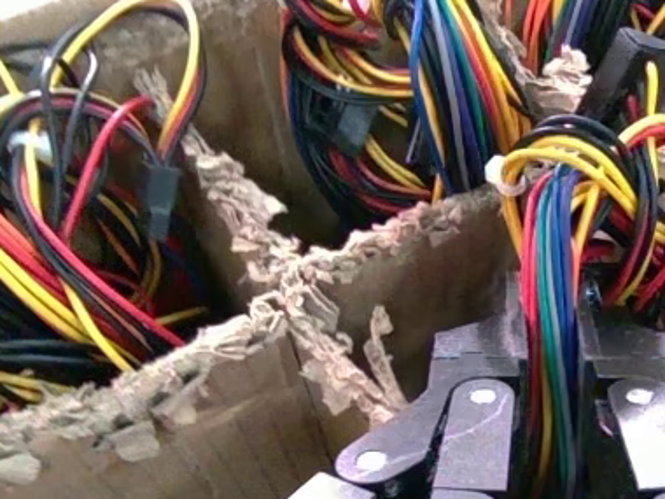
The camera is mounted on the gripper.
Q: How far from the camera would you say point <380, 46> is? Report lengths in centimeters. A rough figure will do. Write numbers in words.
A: twenty-one centimetres
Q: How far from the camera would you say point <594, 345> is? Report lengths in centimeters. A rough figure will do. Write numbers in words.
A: twelve centimetres
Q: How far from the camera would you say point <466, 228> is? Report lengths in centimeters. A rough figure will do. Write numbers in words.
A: seventeen centimetres
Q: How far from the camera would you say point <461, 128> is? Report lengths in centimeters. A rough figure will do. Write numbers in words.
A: sixteen centimetres
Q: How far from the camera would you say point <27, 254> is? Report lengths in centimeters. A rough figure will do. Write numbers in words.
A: sixteen centimetres
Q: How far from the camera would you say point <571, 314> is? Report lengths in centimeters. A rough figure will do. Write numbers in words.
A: twelve centimetres
